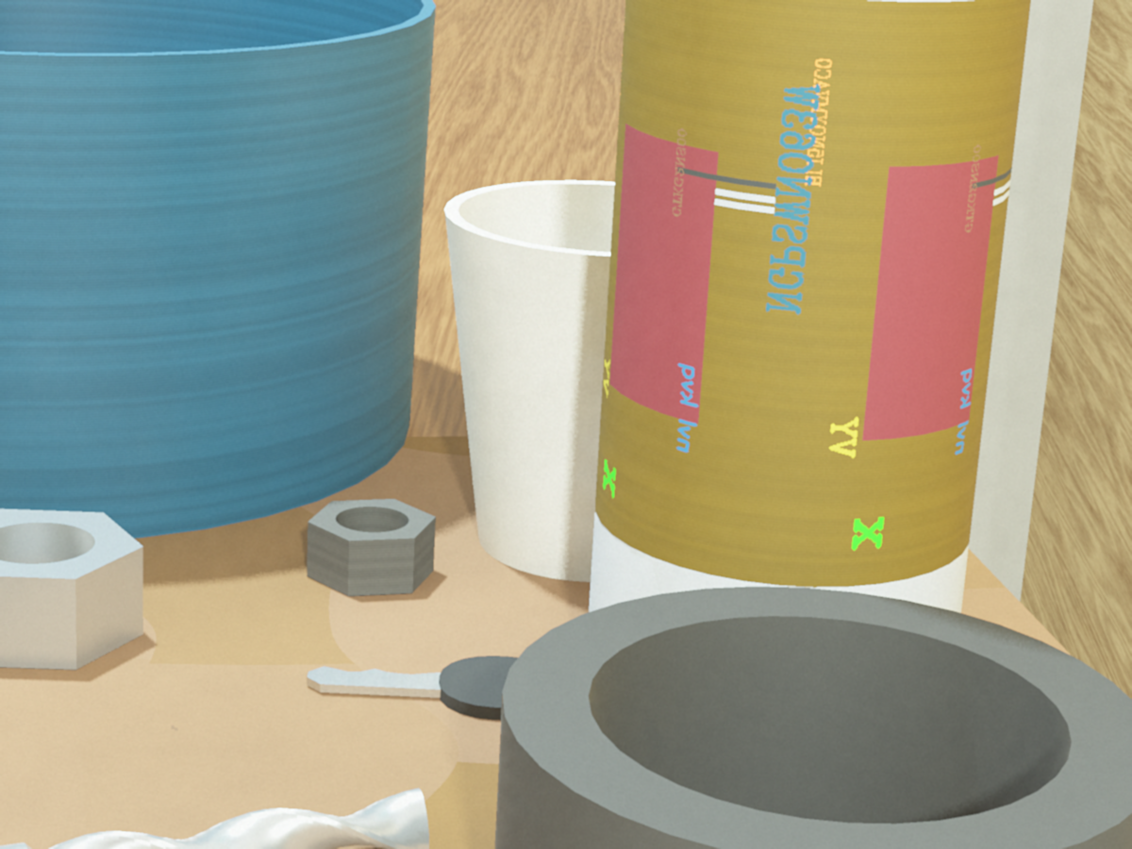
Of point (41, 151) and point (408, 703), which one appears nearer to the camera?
point (408, 703)

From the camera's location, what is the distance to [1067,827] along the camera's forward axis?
34.2cm

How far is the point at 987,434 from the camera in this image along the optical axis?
2965mm

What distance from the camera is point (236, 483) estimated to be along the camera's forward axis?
0.571m

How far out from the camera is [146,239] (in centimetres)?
53.8

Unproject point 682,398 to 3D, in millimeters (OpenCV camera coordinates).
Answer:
(22, -5, 444)

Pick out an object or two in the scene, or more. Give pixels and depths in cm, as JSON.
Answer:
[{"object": "nut", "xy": [69, 591], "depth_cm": 48.3}]

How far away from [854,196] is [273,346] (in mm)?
188

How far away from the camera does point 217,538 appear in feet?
1.851

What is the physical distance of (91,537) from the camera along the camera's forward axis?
0.507 metres

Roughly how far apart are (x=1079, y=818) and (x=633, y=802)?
65 millimetres

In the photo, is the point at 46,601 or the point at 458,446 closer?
the point at 46,601

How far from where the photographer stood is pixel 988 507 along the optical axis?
298.9cm

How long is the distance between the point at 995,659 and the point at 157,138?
0.235 m

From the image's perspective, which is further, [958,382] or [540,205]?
[540,205]

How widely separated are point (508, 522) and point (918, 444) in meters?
0.135

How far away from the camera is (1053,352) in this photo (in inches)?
80.67

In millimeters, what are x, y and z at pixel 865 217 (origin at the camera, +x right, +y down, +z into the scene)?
(54, -37, 425)
